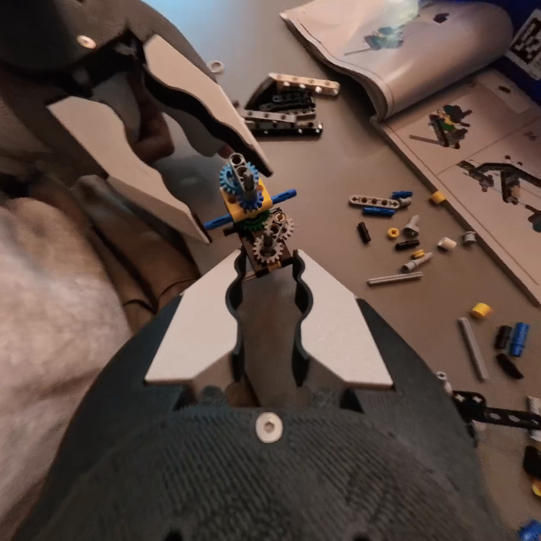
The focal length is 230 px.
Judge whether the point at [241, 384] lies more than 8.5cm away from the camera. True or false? true
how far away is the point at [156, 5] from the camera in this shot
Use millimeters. roughly 275mm
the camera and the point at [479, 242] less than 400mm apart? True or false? true
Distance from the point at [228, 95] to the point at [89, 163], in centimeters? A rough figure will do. roughly 17cm
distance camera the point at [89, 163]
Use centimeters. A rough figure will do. roughly 12cm
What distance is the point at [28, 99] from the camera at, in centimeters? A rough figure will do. roughly 11cm
